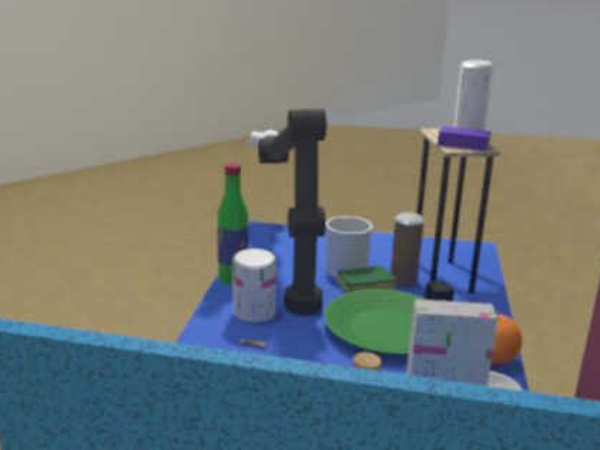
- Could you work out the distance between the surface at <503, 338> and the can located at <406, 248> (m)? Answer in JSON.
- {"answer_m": 0.28}
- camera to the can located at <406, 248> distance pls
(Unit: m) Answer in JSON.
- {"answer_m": 1.31}
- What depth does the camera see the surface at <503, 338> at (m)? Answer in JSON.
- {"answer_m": 1.08}
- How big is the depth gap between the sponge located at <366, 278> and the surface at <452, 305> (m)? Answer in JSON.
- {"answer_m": 0.40}
